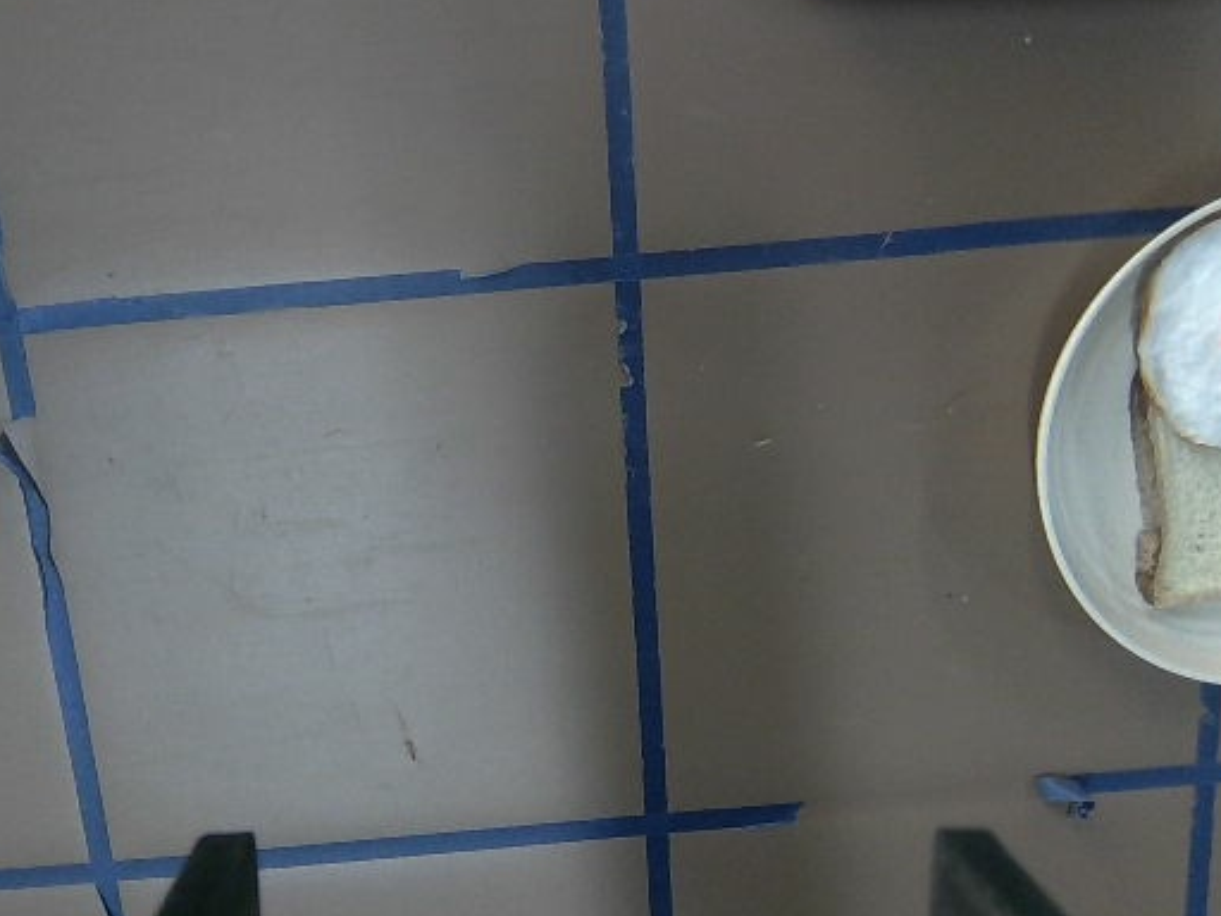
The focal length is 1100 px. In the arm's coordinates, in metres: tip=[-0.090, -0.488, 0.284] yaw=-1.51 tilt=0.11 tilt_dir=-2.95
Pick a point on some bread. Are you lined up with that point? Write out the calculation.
Bread: at (1195, 554)
Where the gripper would land: (521, 453)
Gap right in the picture: about 0.266 m
Gap up in the picture: about -0.039 m
Picture right, in the arm's axes = (cos(yaw), sin(yaw)) = (cos(-1.51), sin(-1.51)) = (0.061, -0.998)
Picture up, in the arm's axes = (-sin(yaw), cos(yaw)) = (0.998, 0.061)
Move = gap right * picture right + gap up * picture up = 0.266 * (0.061, -0.998) + (-0.039) * (0.998, 0.061) = (-0.023, -0.268) m
New position = tip + move = (-0.090, -0.488) + (-0.023, -0.268) = (-0.113, -0.756) m
Length of the move = sqrt((-0.023)^2 + (-0.268)^2) = 0.269 m
Lined up (within 0.02 m)? 0.269 >= 0.02, so no
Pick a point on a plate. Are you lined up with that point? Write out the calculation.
Plate: at (1083, 459)
Where the gripper would land: (521, 453)
Gap right in the picture: about 0.221 m
Gap up in the picture: about -0.002 m
Picture right, in the arm's axes = (cos(yaw), sin(yaw)) = (cos(-1.51), sin(-1.51)) = (0.061, -0.998)
Picture up, in the arm's axes = (-sin(yaw), cos(yaw)) = (0.998, 0.061)
Move = gap right * picture right + gap up * picture up = 0.221 * (0.061, -0.998) + (-0.002) * (0.998, 0.061) = (0.011, -0.221) m
New position = tip + move = (-0.090, -0.488) + (0.011, -0.221) = (-0.079, -0.709) m
Length of the move = sqrt(0.011^2 + (-0.221)^2) = 0.221 m
Lined up (within 0.02 m)? 0.221 >= 0.02, so no
